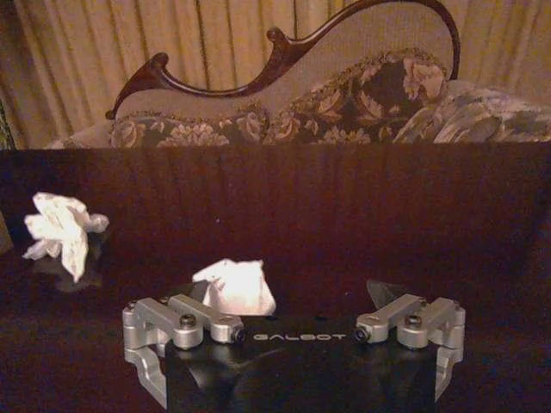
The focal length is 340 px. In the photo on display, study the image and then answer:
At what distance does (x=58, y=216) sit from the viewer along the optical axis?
29.0 centimetres

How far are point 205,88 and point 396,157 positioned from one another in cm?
194.5

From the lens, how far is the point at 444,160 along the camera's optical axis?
42.9 cm

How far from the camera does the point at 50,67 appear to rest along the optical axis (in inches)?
86.20

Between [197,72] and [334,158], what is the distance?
193.6 centimetres

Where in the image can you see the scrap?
[233, 286]

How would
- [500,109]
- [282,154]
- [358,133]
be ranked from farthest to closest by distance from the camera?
[358,133]
[500,109]
[282,154]

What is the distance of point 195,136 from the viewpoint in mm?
1485

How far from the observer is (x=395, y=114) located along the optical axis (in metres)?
1.304

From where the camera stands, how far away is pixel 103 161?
0.489 meters

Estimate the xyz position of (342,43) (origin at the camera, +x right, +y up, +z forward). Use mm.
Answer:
(306, 718, 1450)

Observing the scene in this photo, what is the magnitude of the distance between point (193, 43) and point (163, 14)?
22.9 centimetres

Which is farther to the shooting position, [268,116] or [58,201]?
[268,116]

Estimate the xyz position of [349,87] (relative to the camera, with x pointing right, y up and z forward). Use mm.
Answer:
(309, 480, 1323)

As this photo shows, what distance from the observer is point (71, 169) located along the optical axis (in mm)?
471

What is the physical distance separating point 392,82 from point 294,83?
45.4 centimetres

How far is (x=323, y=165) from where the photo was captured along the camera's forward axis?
17.09 inches

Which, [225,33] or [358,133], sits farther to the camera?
[225,33]
